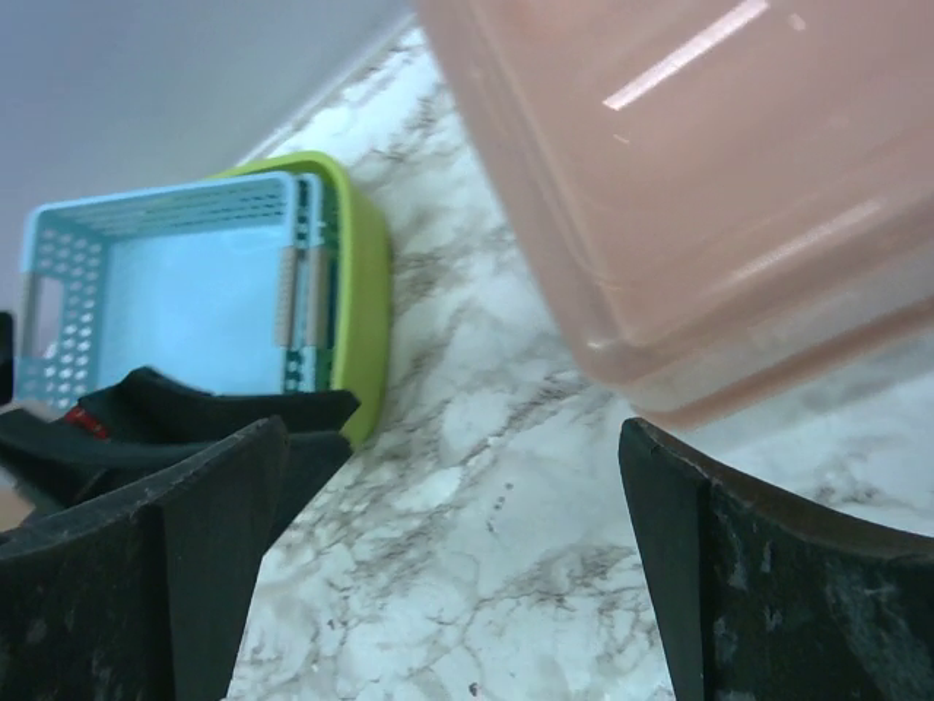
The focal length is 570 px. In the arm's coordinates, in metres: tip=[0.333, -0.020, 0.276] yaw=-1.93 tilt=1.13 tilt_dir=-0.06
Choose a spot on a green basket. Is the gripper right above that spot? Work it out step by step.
Green basket: pixel (365, 285)
Spot straight below the gripper: (685, 441)
Gap right in the picture ~ -0.224 m
Gap up in the picture ~ 0.128 m
Picture right, in the arm's axes = (cos(yaw), sin(yaw)) = (cos(-1.93), sin(-1.93)) = (-0.352, -0.936)
Picture up, in the arm's axes = (-sin(yaw), cos(yaw)) = (0.936, -0.352)
Move = gap right * picture right + gap up * picture up = -0.224 * (-0.352, -0.936) + 0.128 * (0.936, -0.352) = (0.199, 0.165) m
New position = tip + move = (0.333, -0.020) + (0.199, 0.165) = (0.532, 0.145) m
Length of the move = sqrt(0.199**2 + 0.165**2) = 0.259 m
Lined up (within 0.02 m)? 0.259 >= 0.02, so no
